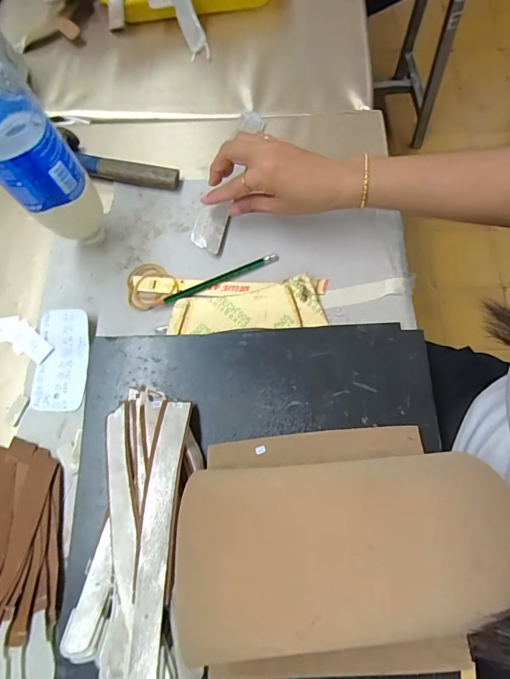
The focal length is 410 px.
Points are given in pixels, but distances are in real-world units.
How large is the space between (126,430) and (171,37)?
1.787 ft

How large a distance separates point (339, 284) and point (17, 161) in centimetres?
30.9

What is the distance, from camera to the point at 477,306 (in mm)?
1253

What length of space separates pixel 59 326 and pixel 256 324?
0.202 meters

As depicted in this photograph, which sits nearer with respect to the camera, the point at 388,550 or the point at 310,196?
the point at 388,550

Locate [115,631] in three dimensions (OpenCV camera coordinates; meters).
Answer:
(-0.098, 0.205, 0.285)

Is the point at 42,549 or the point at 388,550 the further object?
the point at 42,549

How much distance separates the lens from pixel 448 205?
0.384 metres

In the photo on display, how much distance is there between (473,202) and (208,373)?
0.949ft

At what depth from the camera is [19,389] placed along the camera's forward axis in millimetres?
408

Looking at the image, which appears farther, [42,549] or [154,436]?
[42,549]

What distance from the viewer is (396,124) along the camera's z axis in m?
1.397

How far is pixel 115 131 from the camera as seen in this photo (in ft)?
1.695

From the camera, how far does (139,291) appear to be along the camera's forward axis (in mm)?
436

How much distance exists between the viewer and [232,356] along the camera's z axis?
365mm

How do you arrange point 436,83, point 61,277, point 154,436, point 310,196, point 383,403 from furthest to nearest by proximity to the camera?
1. point 436,83
2. point 61,277
3. point 310,196
4. point 383,403
5. point 154,436

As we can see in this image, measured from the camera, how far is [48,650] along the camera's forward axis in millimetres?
313

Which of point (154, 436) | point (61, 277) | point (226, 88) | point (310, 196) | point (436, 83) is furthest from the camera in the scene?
point (436, 83)

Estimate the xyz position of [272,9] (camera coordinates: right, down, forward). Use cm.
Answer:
(2.5, -48.3, 59.5)

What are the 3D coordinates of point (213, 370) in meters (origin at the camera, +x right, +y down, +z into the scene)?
(-0.037, 0.027, 0.362)

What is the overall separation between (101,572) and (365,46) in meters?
0.682

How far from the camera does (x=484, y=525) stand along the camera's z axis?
20.7cm

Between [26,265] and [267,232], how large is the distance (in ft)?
0.885
